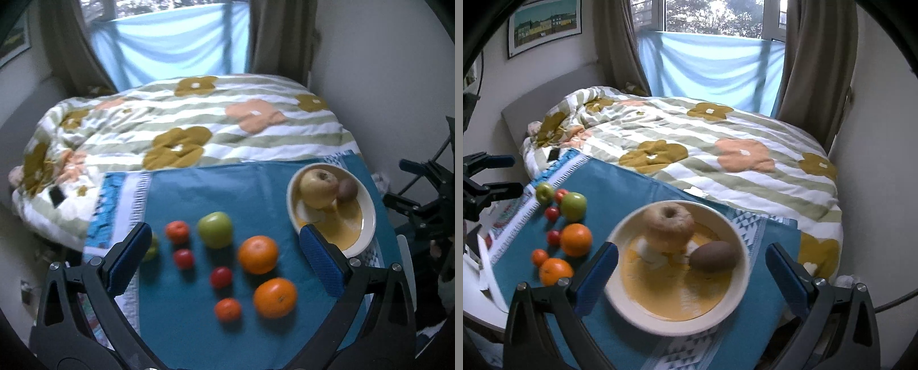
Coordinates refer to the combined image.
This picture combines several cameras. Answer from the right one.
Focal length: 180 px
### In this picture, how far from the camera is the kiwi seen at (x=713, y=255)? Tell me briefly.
The distance between the lens and the kiwi seen at (x=713, y=255) is 8.2 in.

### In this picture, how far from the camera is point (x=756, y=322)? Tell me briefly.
The distance between the lens and point (x=756, y=322) is 6.8 in.

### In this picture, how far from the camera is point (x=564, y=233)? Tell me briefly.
The distance between the lens and point (x=564, y=233) is 8.5 in.

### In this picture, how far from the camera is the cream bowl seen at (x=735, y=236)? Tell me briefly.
The distance between the lens and the cream bowl seen at (x=735, y=236) is 9.4 in.

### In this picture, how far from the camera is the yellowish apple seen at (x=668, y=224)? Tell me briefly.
The distance between the lens and the yellowish apple seen at (x=668, y=224) is 8.2 in.

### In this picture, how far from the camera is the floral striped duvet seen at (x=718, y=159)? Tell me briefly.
The distance between the lens and the floral striped duvet seen at (x=718, y=159) is 27.8 in.

